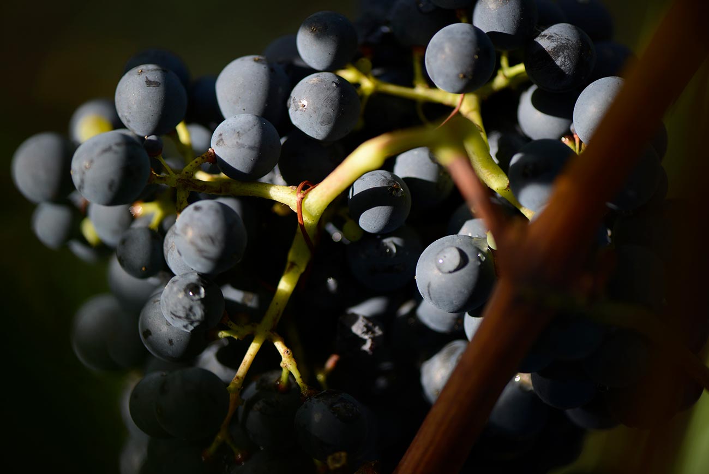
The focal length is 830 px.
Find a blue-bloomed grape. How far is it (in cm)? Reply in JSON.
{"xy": [455, 274], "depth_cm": 14.3}
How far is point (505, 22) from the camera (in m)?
0.157
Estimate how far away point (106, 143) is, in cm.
14.7
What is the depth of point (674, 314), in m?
0.147
